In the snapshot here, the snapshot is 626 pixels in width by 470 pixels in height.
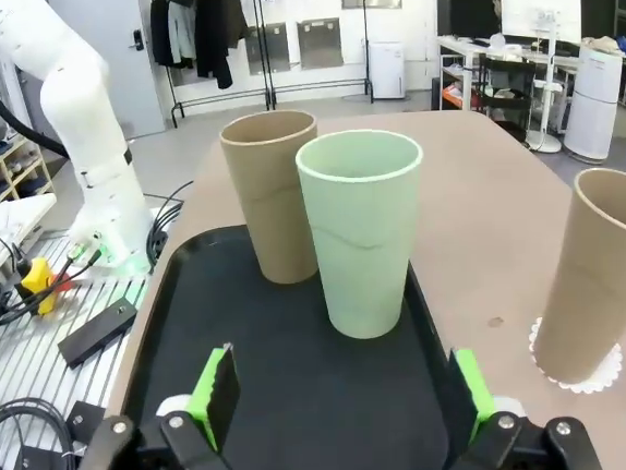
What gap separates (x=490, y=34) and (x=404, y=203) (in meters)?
4.60

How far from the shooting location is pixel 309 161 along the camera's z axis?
0.28 metres

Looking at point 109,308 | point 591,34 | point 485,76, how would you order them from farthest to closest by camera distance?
point 591,34, point 485,76, point 109,308

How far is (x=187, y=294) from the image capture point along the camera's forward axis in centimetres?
40.0

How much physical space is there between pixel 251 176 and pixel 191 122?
399.2cm

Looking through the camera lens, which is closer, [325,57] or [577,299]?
[577,299]

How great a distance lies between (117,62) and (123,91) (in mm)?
314

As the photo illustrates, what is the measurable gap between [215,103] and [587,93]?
358.4 centimetres

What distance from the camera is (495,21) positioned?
364.9cm

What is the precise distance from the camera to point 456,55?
307.1cm

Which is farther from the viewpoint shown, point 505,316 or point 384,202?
point 505,316

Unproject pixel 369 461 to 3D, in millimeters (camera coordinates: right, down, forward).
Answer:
(38, 157, 237)

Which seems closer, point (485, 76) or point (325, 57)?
point (485, 76)

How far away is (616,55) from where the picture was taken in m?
2.04

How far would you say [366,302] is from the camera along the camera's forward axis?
0.978 ft

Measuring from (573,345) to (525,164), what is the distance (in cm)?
43.0

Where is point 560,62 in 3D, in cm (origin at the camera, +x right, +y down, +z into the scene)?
(195.6, -139.5, 245.5)

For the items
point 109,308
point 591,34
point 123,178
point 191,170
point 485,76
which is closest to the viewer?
point 109,308

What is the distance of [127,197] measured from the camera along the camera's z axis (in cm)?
66.3

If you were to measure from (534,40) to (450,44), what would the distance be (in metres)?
0.78

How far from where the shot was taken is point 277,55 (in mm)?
3785

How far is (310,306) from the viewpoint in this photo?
36.8 centimetres

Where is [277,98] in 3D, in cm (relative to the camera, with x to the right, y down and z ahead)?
(-38.5, -147.2, 403.1)
